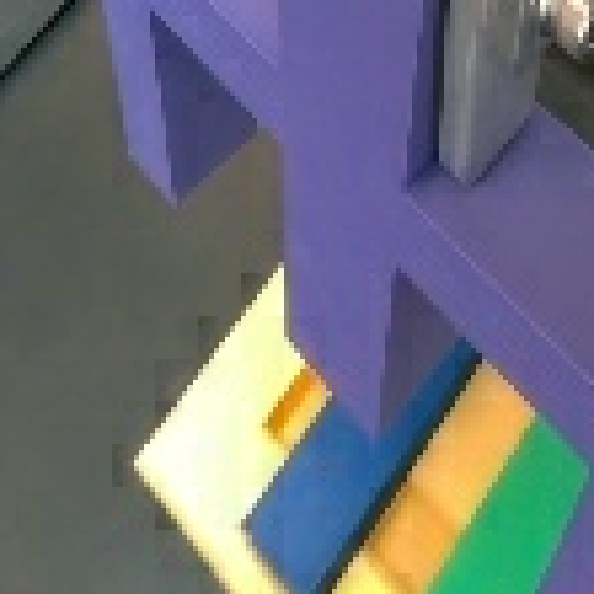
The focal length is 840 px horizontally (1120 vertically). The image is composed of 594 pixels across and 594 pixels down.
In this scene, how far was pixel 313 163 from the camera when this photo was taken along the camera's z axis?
0.491ft

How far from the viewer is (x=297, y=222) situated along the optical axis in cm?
16.4

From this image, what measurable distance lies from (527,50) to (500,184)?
0.084 feet

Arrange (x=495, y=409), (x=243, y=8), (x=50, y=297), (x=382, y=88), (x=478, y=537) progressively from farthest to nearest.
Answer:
(x=50, y=297) > (x=495, y=409) > (x=478, y=537) > (x=243, y=8) > (x=382, y=88)

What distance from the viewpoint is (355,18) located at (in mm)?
121

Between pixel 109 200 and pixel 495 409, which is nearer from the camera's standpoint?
pixel 495 409

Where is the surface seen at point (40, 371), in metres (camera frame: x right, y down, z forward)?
(-0.141, 0.030, 0.475)

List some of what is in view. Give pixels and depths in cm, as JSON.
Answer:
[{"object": "purple block", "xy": [409, 189], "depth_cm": 13.2}]

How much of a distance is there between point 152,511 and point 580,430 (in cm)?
34.5

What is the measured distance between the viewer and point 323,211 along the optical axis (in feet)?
0.507

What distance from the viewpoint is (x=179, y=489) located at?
15.30 inches

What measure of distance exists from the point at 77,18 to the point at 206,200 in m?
0.139

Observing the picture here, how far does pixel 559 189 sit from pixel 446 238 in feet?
0.067

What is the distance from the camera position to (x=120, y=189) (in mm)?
502

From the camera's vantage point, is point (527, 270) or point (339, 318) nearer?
point (527, 270)

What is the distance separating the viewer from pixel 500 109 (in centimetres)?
12.3

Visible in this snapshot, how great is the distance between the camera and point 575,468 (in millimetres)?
340

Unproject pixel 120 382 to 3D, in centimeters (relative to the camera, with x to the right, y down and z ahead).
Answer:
(-9.6, 3.4, 46.7)
